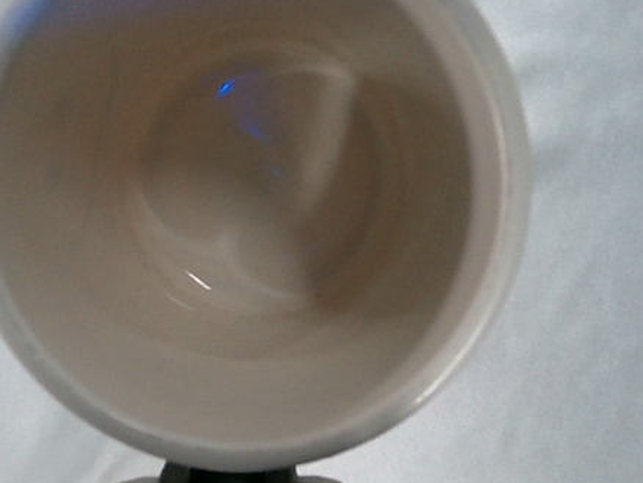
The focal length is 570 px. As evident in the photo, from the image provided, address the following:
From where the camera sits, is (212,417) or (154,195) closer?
(212,417)

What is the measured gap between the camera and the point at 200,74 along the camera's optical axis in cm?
16.3

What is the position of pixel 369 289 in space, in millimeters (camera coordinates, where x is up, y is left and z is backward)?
(-14, -13, -165)

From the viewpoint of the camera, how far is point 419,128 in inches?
5.74

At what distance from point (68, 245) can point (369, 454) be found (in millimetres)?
195

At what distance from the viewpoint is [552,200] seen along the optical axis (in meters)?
0.271

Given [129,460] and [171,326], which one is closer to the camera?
[171,326]

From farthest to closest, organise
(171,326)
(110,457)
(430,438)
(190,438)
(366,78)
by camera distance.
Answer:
(430,438), (110,457), (366,78), (171,326), (190,438)

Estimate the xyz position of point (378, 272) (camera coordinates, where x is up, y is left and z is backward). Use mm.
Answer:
(-9, -16, -168)

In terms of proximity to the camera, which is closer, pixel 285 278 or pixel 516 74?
pixel 285 278

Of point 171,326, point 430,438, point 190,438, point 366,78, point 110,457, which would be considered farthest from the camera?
point 430,438

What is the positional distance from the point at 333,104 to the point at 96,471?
0.655 feet

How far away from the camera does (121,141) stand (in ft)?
0.511

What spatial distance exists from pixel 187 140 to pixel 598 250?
0.667ft

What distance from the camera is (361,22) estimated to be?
127mm

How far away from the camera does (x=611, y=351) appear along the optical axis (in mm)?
285

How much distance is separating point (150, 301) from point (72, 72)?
0.201 feet

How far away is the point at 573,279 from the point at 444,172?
0.178 m

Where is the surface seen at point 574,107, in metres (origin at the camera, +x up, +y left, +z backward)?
(0.061, -0.114, -0.267)

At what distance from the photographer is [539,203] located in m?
0.270

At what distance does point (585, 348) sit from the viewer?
0.926 feet

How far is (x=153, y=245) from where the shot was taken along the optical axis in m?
0.171

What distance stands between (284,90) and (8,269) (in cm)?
9.9
